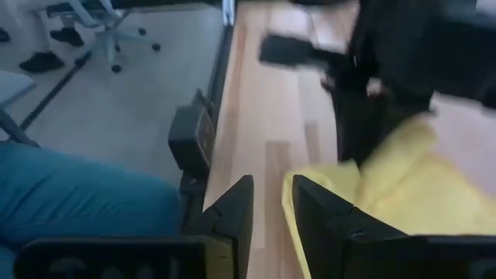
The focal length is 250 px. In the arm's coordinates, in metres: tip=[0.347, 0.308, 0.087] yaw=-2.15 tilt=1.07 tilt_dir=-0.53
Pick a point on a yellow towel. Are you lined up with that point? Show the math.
Yellow towel: at (411, 189)
Spot straight below the gripper: (273, 257)
Gap right in the picture ~ 0.123 m
Gap up in the picture ~ 0.054 m
Picture right, in the arm's axes = (cos(yaw), sin(yaw)) = (cos(-2.15), sin(-2.15)) = (-0.547, -0.837)
Picture up, in the arm's axes = (-sin(yaw), cos(yaw)) = (0.837, -0.547)
Move = gap right * picture right + gap up * picture up = 0.123 * (-0.547, -0.837) + 0.054 * (0.837, -0.547) = (-0.022, -0.132) m
Target = tip + move = (0.347, 0.308) + (-0.022, -0.132) = (0.325, 0.176) m
Length of the move = sqrt((-0.022)**2 + (-0.132)**2) = 0.134 m
Lined up (within 0.02 m)? 0.134 >= 0.02, so no
